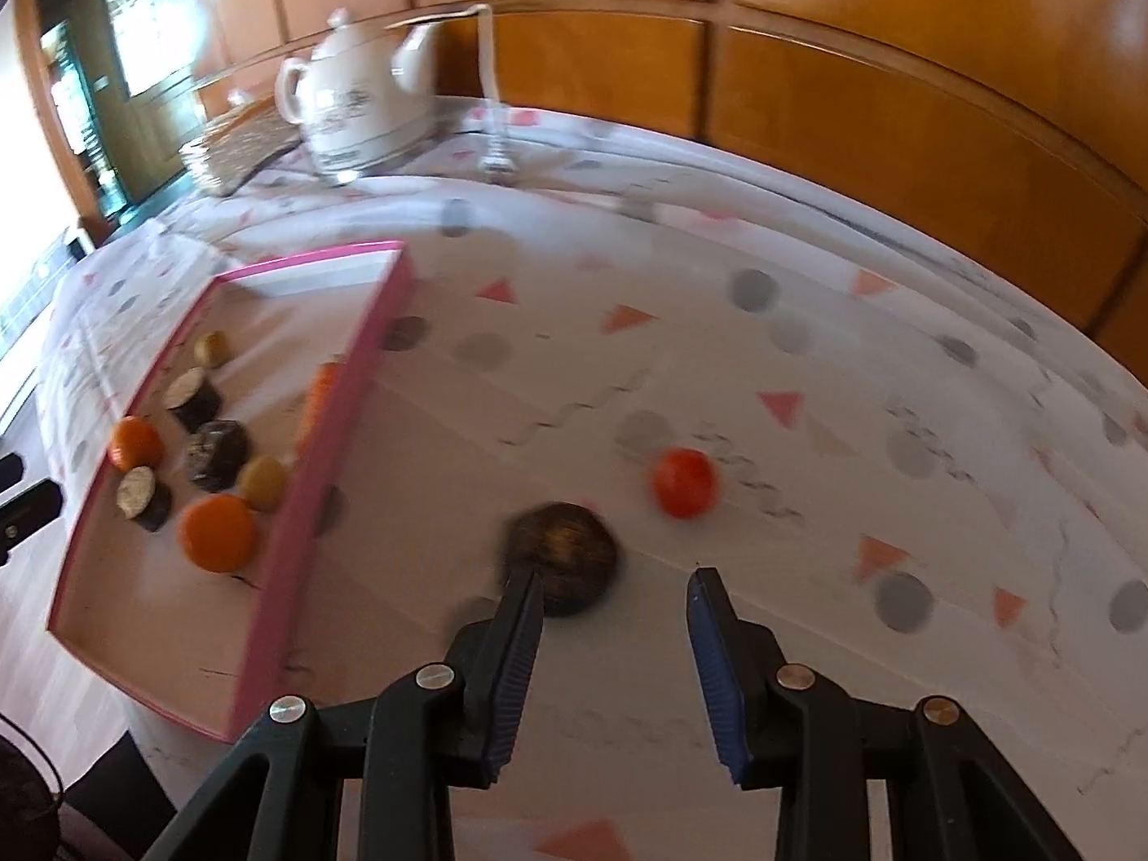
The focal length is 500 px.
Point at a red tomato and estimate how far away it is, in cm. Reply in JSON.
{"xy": [686, 483], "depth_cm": 20.9}
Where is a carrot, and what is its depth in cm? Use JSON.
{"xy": [319, 391], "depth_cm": 23.0}
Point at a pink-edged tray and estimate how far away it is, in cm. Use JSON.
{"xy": [232, 627], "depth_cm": 17.4}
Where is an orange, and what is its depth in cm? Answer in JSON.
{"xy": [218, 532], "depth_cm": 16.9}
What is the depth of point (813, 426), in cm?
25.1
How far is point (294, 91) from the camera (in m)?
0.404
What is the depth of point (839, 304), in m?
0.283
